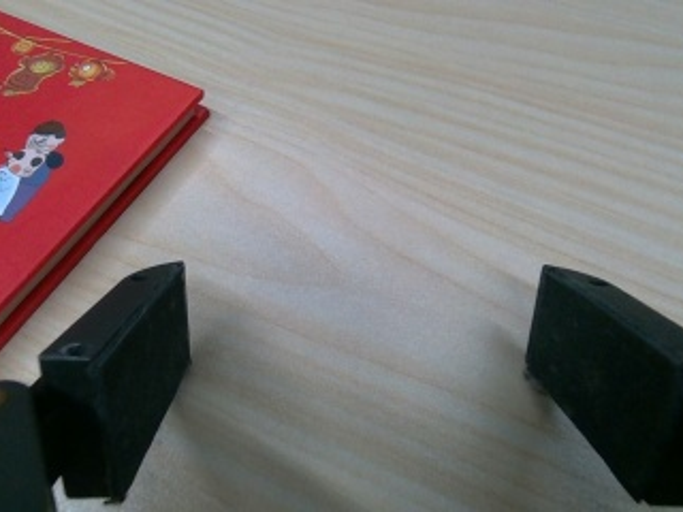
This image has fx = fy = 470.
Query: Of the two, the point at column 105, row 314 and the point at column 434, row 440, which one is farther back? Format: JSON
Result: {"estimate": "point at column 434, row 440"}
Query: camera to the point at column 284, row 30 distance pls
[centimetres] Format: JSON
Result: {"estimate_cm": 16}
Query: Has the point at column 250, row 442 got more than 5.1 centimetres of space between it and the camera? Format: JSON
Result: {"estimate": true}
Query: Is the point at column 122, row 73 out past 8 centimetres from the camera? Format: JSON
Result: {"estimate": true}
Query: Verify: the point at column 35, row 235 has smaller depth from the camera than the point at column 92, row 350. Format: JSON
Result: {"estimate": false}
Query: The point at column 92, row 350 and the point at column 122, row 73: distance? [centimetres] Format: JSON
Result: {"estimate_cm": 10}
